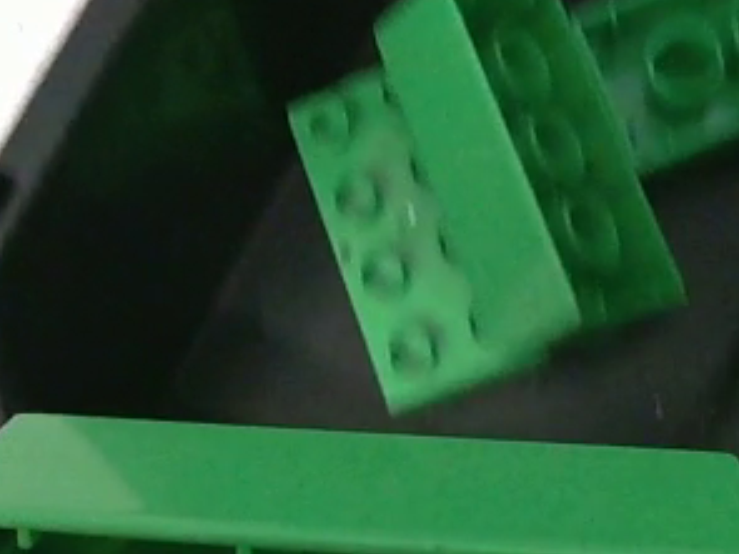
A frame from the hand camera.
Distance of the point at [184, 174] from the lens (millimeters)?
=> 185 mm
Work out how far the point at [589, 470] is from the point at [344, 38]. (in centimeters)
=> 15.3 cm
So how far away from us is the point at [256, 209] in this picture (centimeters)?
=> 21.5 cm
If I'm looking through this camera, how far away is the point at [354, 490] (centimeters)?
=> 7.6 cm
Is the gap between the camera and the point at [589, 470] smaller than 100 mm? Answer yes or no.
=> Yes
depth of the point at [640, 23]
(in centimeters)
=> 18.3 cm
